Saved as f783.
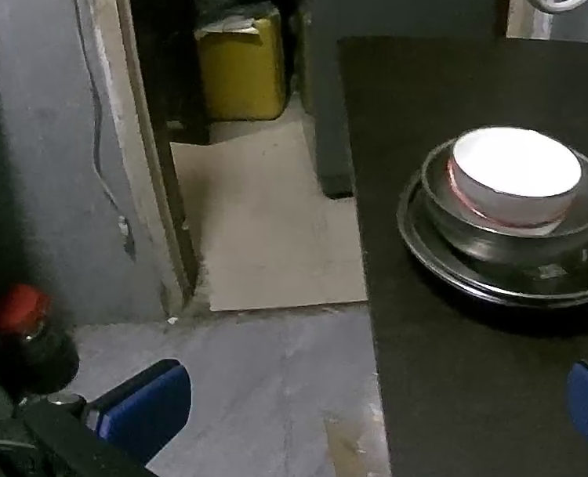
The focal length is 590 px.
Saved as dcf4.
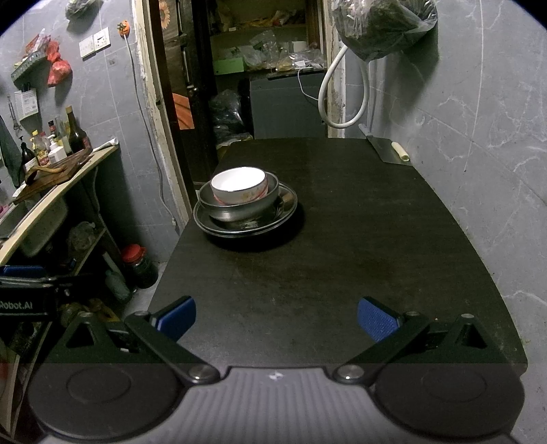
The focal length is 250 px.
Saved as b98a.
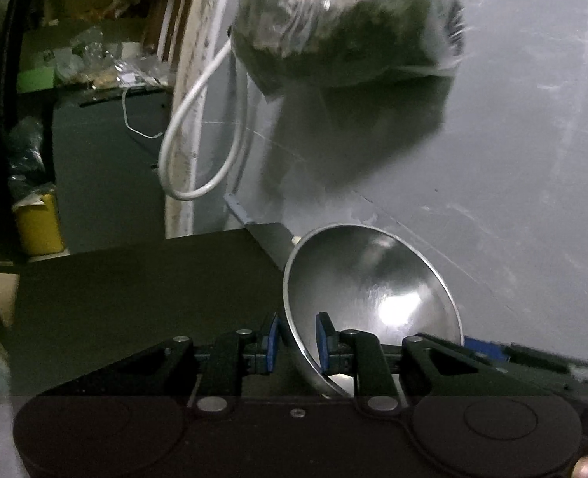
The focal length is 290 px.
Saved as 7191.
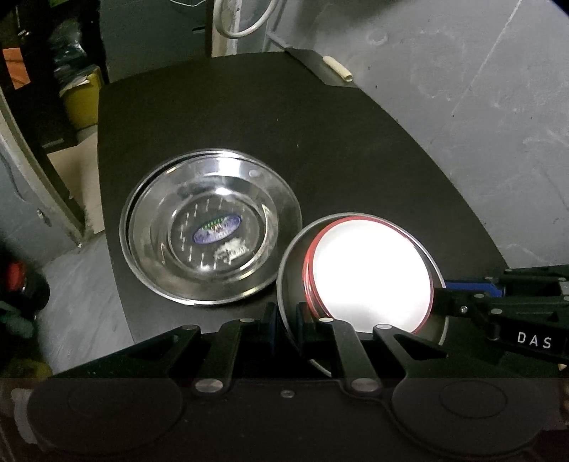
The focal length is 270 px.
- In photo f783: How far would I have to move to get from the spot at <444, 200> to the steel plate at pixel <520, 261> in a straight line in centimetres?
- 6.2 centimeters
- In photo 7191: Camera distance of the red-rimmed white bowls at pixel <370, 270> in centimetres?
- 16.7 centimeters
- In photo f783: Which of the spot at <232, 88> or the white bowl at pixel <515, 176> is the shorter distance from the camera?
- the white bowl at pixel <515, 176>
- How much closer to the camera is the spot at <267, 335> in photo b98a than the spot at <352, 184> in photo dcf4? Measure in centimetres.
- 37.8 centimeters
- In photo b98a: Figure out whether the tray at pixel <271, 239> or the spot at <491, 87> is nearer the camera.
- the spot at <491, 87>
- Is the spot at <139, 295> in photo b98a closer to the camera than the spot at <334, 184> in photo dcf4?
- yes
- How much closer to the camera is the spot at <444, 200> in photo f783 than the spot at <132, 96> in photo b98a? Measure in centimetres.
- 42.4 centimeters
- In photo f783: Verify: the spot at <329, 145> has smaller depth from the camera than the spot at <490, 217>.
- no
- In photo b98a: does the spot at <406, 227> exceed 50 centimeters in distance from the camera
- no
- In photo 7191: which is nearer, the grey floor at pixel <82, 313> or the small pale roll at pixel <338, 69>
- the small pale roll
